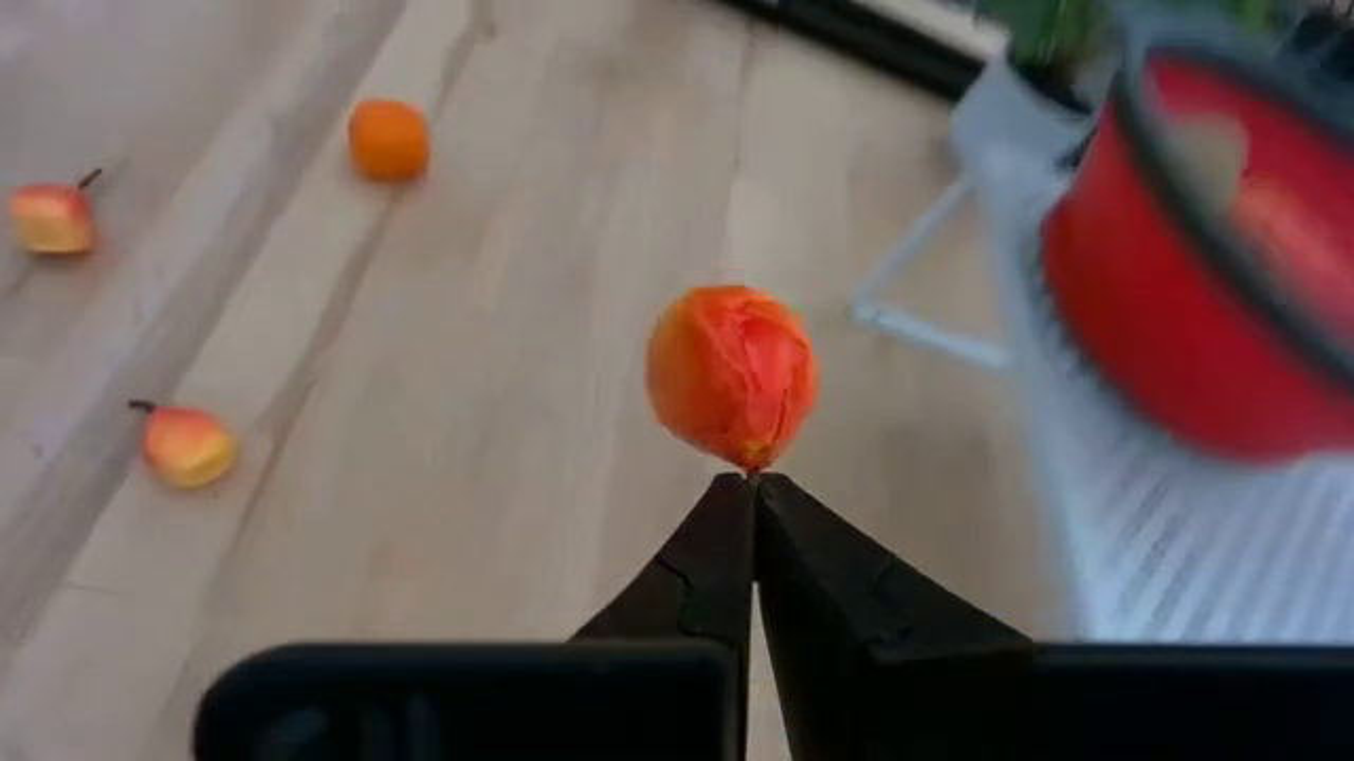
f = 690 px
The true width of the small orange-red fruit seen at 730,373 is 2.8 centimetres.
The estimated depth of the orange pear-shaped fruit seen at 191,447 from the camera is 25.1 centimetres.
The small orange-red fruit seen at 730,373 is at a depth of 10.6 centimetres.
